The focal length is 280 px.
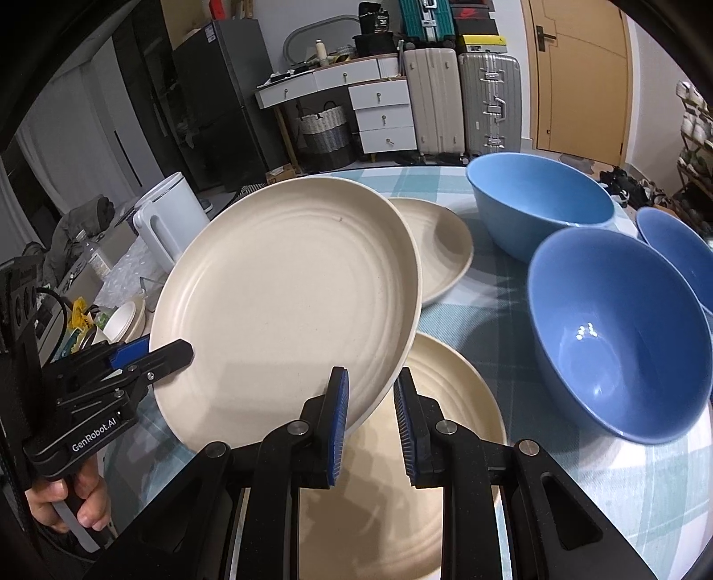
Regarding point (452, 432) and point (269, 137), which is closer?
point (452, 432)

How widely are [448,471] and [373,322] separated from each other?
3.58 inches

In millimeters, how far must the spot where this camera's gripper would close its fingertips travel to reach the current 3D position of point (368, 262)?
70

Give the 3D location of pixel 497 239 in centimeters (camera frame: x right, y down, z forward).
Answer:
(12.1, -6.4, 23.1)

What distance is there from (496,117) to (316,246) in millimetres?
1616

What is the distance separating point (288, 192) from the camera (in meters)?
0.192

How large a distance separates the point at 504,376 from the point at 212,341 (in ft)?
0.707

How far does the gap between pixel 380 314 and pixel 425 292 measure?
122mm

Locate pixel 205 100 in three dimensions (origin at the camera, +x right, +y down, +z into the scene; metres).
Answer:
(-1.215, -1.537, 1.308)

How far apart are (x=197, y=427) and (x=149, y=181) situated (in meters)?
3.250

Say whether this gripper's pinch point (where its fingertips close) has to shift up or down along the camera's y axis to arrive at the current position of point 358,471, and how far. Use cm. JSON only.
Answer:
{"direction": "down", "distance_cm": 7.3}

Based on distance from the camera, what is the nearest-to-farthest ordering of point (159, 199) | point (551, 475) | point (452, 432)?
point (551, 475)
point (452, 432)
point (159, 199)

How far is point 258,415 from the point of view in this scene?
5.22 inches

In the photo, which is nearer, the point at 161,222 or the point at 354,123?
the point at 161,222

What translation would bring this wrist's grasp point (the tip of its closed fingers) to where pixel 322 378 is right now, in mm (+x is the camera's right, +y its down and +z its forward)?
(-25, -1, 6)

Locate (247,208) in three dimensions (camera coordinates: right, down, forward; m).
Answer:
(-0.099, -0.081, 0.197)

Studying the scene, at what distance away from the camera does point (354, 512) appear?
0.139 meters

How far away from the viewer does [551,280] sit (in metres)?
0.163

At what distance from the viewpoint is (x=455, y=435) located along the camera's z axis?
7.1 centimetres

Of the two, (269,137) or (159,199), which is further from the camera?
(269,137)

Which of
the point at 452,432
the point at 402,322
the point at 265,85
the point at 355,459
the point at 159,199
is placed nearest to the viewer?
the point at 452,432

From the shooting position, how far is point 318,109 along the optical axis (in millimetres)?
1512

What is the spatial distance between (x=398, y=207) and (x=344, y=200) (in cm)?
18.1

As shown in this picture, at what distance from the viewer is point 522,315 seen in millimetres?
221

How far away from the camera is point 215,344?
16.2 cm

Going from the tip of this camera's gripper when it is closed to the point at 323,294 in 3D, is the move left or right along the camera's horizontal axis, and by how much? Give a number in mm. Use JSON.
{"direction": "left", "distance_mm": 28}

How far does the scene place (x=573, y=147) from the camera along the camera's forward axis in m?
1.409
